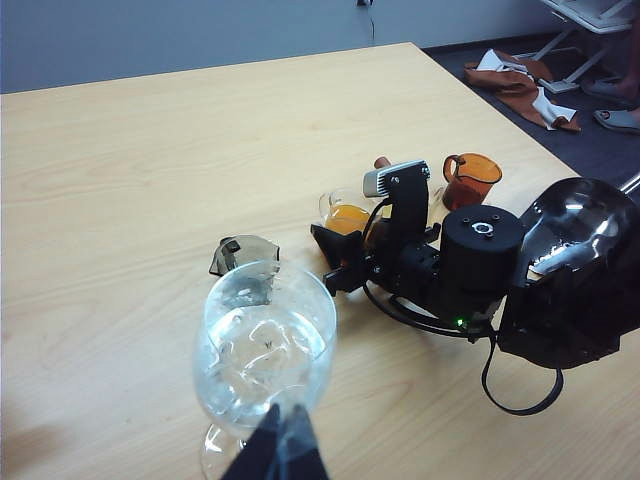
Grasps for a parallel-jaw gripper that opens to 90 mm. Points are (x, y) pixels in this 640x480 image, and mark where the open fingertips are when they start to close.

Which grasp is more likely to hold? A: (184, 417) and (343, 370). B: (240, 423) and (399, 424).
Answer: A

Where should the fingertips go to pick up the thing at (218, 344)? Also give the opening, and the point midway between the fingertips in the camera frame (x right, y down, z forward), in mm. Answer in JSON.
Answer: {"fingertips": [[182, 352], [344, 370]], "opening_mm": 90, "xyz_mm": [-35, 67, 252]}

